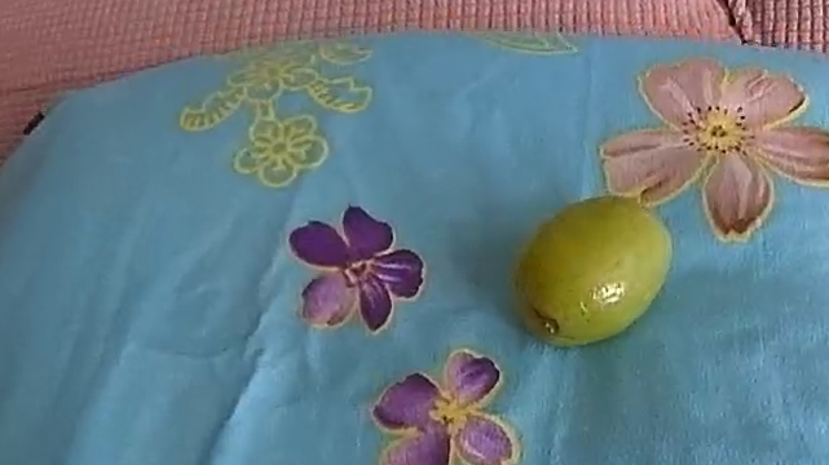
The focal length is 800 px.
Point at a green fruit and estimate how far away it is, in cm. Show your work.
Pixel: (591, 269)
Edge pixels: (532, 330), (651, 211)
Size in pixels = sqrt((651 - 532)**2 + (330 - 211)**2) = 168 px
Actual size ~ 5.0 cm
Depth = focal length * actual size / size in pixels = 800 * 5.0 / 168 = 23.8 cm
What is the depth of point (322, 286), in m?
0.250
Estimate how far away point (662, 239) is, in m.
0.234
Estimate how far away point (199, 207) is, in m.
0.270
